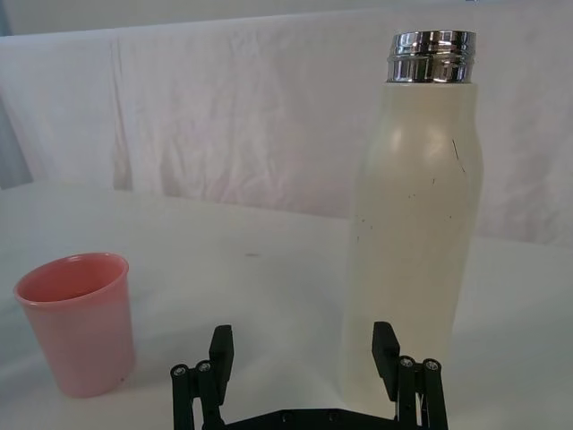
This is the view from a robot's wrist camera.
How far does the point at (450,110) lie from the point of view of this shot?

0.163 metres

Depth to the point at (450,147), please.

0.163 metres

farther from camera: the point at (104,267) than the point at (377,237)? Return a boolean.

true

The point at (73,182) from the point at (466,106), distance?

0.926 metres

